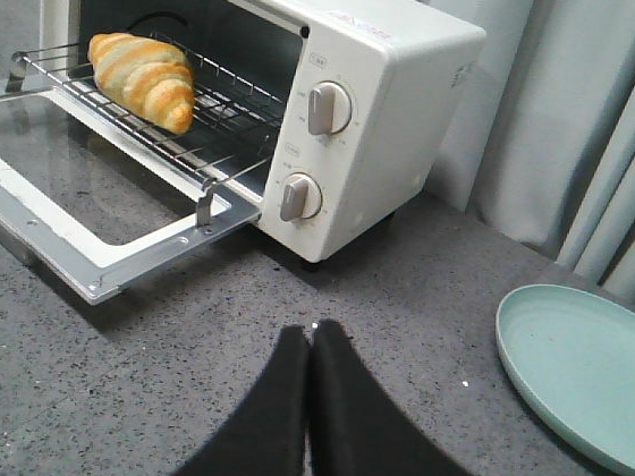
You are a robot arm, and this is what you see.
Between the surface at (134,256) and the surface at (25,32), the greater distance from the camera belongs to the surface at (25,32).
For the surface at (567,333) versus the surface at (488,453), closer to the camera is the surface at (488,453).
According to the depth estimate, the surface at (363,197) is 451 mm from the camera.
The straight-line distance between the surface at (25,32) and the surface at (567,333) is 752 mm.
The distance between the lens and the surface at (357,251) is 532 mm.
